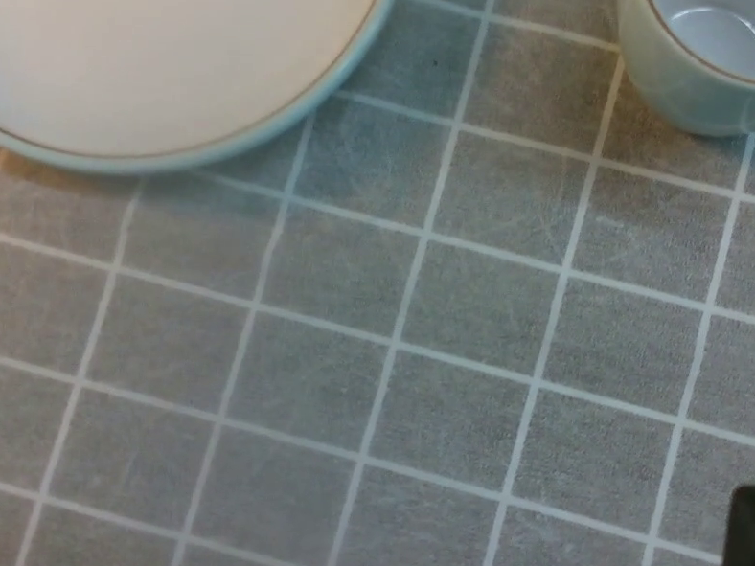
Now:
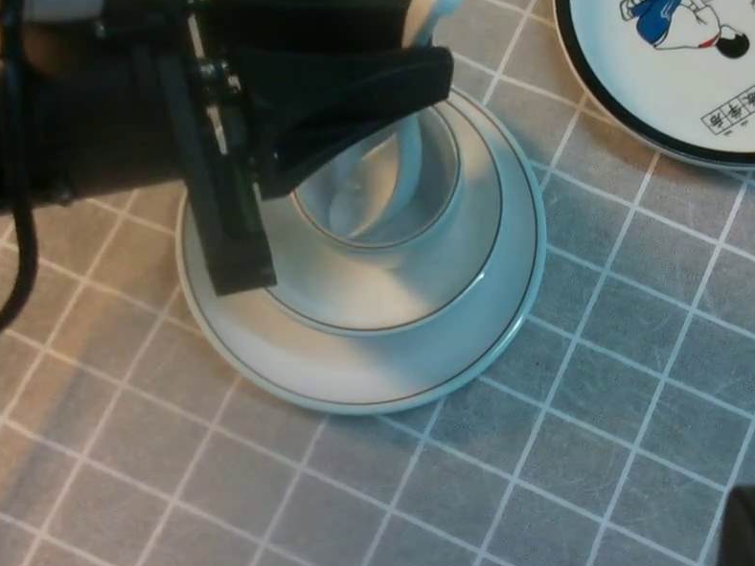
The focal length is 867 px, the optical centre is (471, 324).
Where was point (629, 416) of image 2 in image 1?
[580, 116]
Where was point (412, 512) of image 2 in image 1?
[285, 304]
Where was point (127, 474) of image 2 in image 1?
out of view
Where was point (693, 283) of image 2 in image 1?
out of view
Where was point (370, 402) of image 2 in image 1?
[191, 152]
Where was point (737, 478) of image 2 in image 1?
[747, 178]
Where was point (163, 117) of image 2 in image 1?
out of view
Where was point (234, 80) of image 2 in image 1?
out of view
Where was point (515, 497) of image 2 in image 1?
[431, 258]
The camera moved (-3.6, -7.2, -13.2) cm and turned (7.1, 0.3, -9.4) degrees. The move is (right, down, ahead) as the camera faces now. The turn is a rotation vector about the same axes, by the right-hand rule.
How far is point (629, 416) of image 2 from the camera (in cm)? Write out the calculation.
Match in image 1: (580, 116)
Lens distortion: small
Corrected for the turn = (580, 116) rotated by (-7.1, -0.3, 9.4) degrees = (596, 246)
Shift in y = 246 - 416 = -170 px
Pixels from centre = 246 - 324 = -78 px
Depth = (focal length · move down - pixels from centre · move ahead) / shift = (867 · (-7.2) - (-78) · (-13.2)) / (-170) = (-6242.4 - 1029.6) / (-170) = -7272 / (-170) = 42.8 cm
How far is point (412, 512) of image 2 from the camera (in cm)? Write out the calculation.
Match in image 1: (285, 304)
Lens distortion: small
Corrected for the turn = (285, 304) rotated by (-7.1, -0.3, 9.4) degrees = (277, 381)
Shift in x = 277 - 412 = -135 px
Pixels from centre = 277 - 471 = -194 px
Depth = (focal length · move right - pixels from centre · move ahead) / shift = (867 · (-3.6) - (-194) · (-13.2)) / (-135) = (-3121.2 - 2560.8) / (-135) = -5682 / (-135) = 42.1 cm
